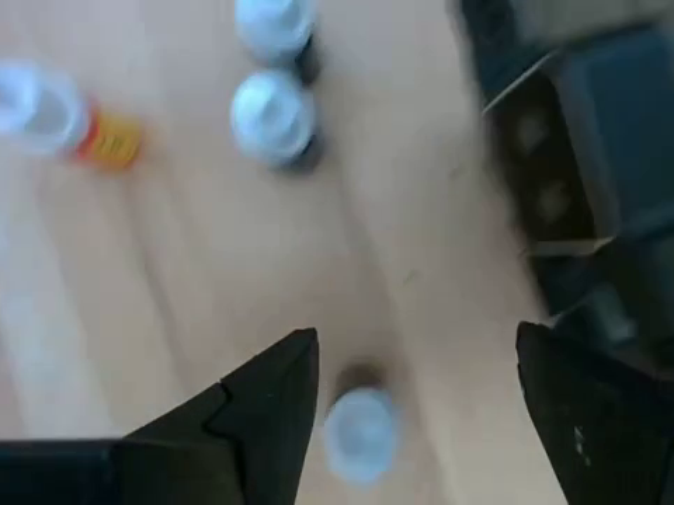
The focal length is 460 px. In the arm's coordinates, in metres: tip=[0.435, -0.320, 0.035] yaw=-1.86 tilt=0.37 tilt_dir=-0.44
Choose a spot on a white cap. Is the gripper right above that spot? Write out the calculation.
White cap: at (362, 429)
Where the gripper would land: (401, 321)
Offset right in the image ≈ -0.013 m
Offset up in the image ≈ -0.020 m
Image right, in the arm's axes = (cos(yaw), sin(yaw)) = (cos(-1.86), sin(-1.86)) = (-0.285, -0.958)
Image up, in the arm's axes = (-sin(yaw), cos(yaw)) = (0.958, -0.285)
Move = offset right × image right + offset up × image up = -0.013 × (-0.285, -0.958) + (-0.020) × (0.958, -0.285) = (-0.015, 0.018) m
Goal = tip + move = (0.435, -0.320) + (-0.015, 0.018) = (0.420, -0.302) m
Length of the move = √((-0.015)² + 0.018²) = 0.023 m
Lined up (within 0.02 m)? 0.023 ≥ 0.02, so no
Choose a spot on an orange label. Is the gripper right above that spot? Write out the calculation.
Orange label: at (113, 140)
Where the gripper would land: (401, 321)
Offset right in the image ≈ -0.080 m
Offset up in the image ≈ 0.051 m
Image right, in the arm's axes = (cos(yaw), sin(yaw)) = (cos(-1.86), sin(-1.86)) = (-0.285, -0.958)
Image up, in the arm's axes = (-sin(yaw), cos(yaw)) = (0.958, -0.285)
Move = offset right × image right + offset up × image up = -0.080 × (-0.285, -0.958) + 0.051 × (0.958, -0.285) = (0.072, 0.062) m
Goal = tip + move = (0.435, -0.320) + (0.072, 0.062) = (0.507, -0.258) m
Length of the move = √(0.072² + 0.062²) = 0.095 m
Lined up (within 0.02 m)? 0.095 ≥ 0.02, so no
